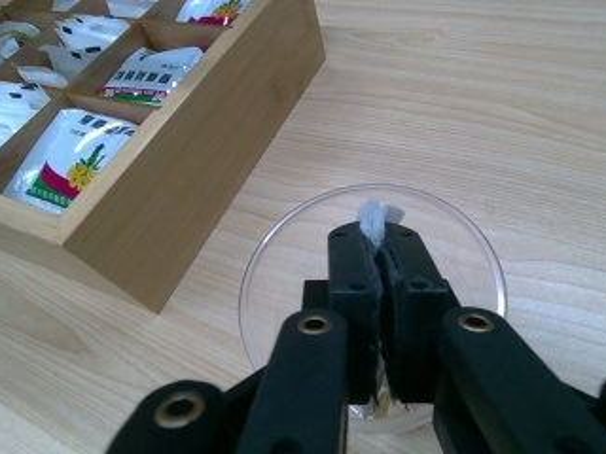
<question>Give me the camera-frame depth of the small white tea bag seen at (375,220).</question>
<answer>about 0.110m</answer>
